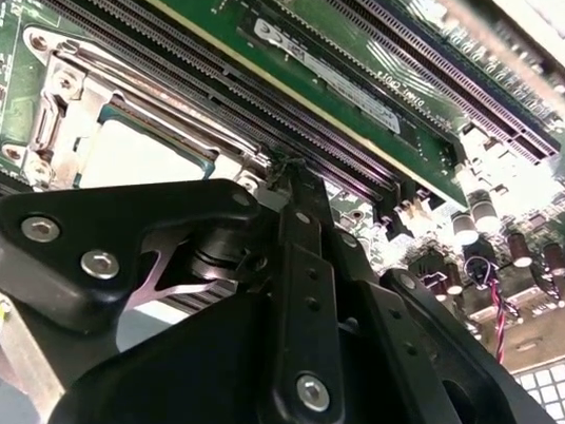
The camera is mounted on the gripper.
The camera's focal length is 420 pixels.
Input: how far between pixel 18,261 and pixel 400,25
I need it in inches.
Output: approx. 3.9 in
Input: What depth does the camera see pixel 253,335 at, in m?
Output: approx. 0.079 m
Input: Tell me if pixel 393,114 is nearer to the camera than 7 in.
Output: yes
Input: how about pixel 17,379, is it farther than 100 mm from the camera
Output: no
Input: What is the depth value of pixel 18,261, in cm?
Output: approx. 6.9 cm
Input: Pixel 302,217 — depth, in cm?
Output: approx. 12.4 cm
